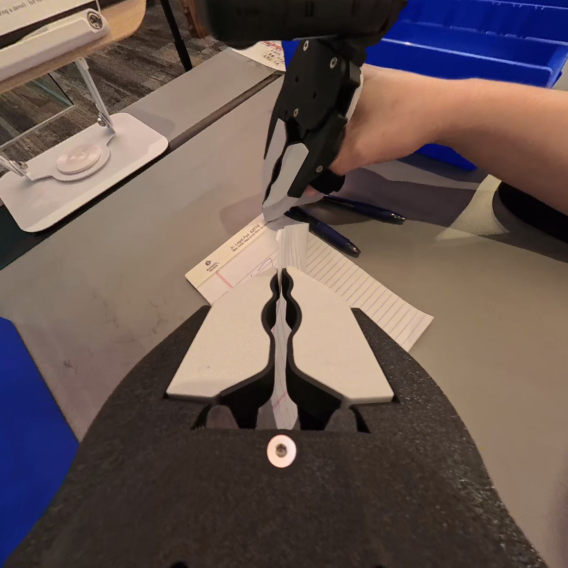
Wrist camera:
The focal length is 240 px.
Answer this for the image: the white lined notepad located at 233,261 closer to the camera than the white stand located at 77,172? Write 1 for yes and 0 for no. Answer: 1
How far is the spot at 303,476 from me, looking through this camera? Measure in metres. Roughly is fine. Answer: 0.05
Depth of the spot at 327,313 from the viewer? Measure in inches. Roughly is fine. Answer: 4
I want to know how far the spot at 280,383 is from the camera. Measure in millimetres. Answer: 197
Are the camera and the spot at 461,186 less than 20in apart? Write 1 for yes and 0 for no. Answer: 1
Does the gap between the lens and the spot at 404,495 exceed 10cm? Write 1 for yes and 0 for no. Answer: 0
